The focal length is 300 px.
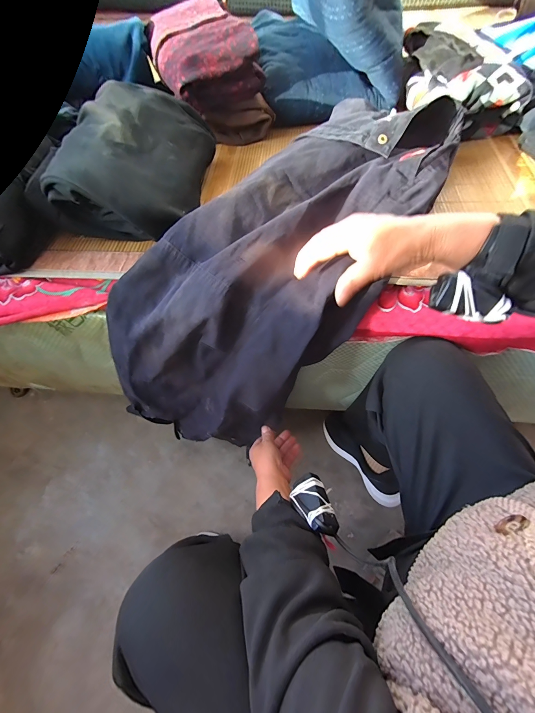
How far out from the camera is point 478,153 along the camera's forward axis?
54.6 centimetres

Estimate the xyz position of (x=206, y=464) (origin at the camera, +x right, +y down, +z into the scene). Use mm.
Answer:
(-159, 282, 773)

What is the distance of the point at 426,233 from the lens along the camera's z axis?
273 millimetres

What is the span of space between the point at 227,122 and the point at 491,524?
71.0cm

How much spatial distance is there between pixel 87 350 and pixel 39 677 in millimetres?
673

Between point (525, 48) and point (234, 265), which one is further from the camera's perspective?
point (525, 48)

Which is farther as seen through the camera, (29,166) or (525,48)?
(525,48)

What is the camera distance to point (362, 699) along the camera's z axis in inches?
6.55

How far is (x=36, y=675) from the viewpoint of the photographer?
0.595 meters

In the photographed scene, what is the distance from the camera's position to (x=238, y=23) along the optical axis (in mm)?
481

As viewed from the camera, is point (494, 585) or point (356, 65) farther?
point (356, 65)

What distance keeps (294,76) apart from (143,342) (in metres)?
0.596

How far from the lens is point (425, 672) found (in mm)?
171

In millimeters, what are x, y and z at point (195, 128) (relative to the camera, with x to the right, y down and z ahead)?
(-111, -353, 458)

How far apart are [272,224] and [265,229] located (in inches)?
0.43

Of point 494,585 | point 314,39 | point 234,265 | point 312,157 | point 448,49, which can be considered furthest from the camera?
point 314,39

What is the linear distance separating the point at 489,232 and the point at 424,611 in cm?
29.9

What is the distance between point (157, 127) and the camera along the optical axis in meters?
0.415

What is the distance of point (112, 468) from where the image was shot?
79.6cm

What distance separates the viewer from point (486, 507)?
0.231m

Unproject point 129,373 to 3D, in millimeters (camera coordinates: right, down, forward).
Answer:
(-217, 26, 467)

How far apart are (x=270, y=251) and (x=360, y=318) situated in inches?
5.66

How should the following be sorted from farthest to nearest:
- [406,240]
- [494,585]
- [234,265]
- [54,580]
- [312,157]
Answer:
1. [54,580]
2. [312,157]
3. [234,265]
4. [406,240]
5. [494,585]
